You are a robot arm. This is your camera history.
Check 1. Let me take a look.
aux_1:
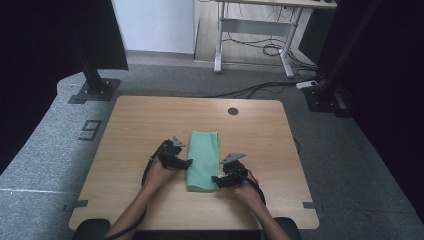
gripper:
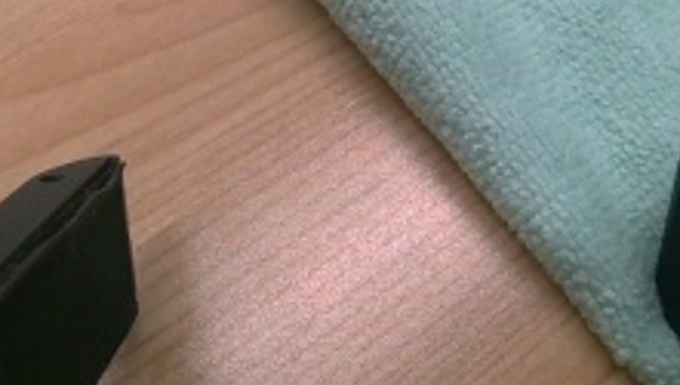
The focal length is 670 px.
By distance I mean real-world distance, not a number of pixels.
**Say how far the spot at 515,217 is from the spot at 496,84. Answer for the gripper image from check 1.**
2.1 cm

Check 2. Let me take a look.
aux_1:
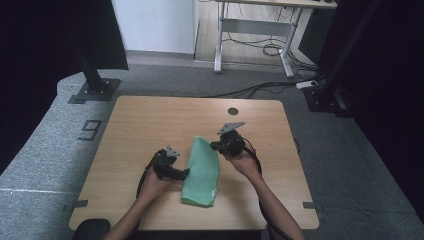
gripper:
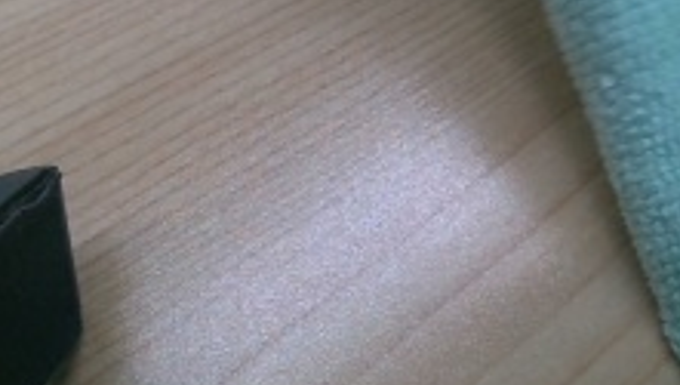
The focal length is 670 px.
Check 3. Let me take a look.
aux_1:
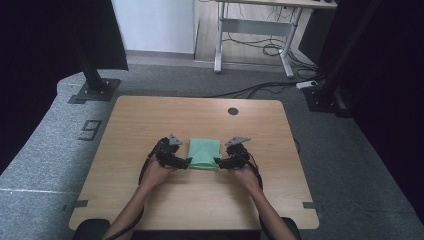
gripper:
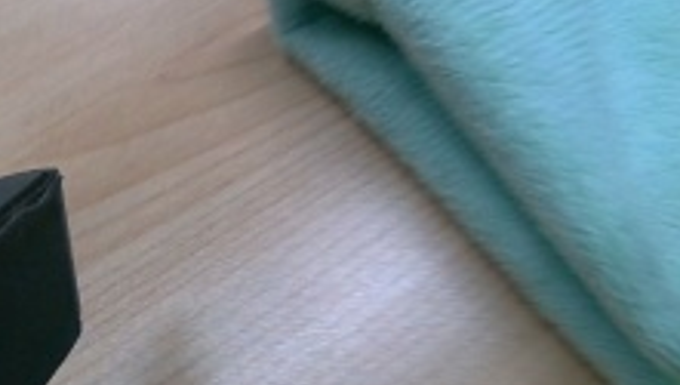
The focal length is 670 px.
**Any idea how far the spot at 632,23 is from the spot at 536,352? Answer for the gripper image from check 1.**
5.7 cm

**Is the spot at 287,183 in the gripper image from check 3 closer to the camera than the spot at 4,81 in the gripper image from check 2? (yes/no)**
no

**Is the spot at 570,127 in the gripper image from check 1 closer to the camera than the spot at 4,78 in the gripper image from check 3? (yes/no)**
yes

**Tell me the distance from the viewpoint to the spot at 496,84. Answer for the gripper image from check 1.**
10.4 cm

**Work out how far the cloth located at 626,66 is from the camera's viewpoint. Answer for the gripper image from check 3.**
11.9 cm

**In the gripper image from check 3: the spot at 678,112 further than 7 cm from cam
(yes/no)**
yes

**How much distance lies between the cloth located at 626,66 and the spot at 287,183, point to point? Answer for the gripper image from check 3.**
6.7 cm

